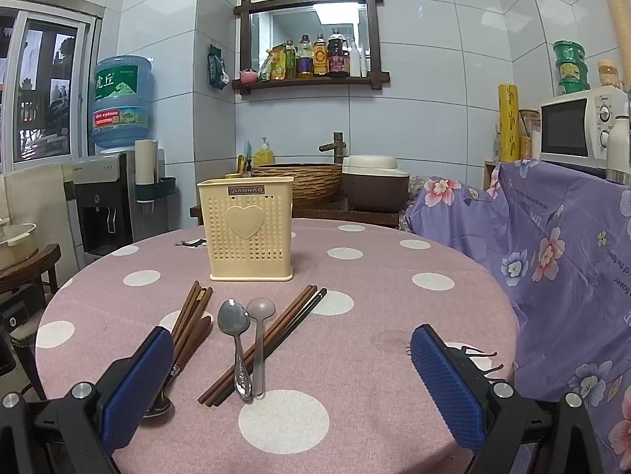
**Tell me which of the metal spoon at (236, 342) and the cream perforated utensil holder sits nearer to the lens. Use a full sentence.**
Depth-wise, of the metal spoon at (236, 342) and the cream perforated utensil holder, the nearer is the metal spoon.

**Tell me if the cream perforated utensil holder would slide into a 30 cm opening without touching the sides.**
yep

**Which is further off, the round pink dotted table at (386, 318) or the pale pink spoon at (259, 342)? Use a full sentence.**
Between the round pink dotted table and the pale pink spoon at (259, 342), the object deeper in the scene is the round pink dotted table.

